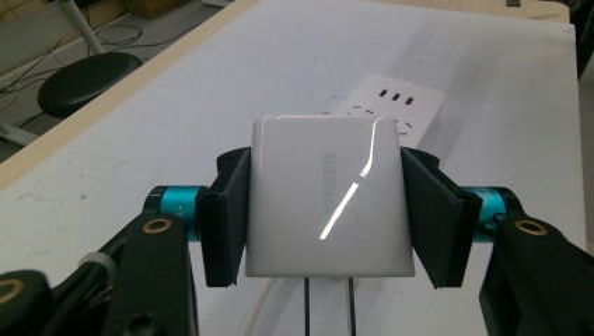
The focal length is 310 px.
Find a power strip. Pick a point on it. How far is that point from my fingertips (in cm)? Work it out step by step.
Where the fingertips would meet: pixel (323, 188), depth ≈ 11.4 cm
Power strip: pixel (387, 97), depth ≈ 31.1 cm
Forward = object depth - fingertip depth = 31.1 - 11.4 = 19.7 cm
Right of the fingertips ≈ 8.3 cm
Down from the fingertips ≈ -8.0 cm
Total distance = √(forward² + right² + down²) = √(19.7² + 8.3² + (-8.0)²) = 22.8 cm
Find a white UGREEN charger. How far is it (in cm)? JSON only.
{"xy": [328, 223], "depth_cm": 9.0}
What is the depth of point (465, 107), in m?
0.334
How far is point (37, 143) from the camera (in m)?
0.382
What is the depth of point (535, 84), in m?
0.349
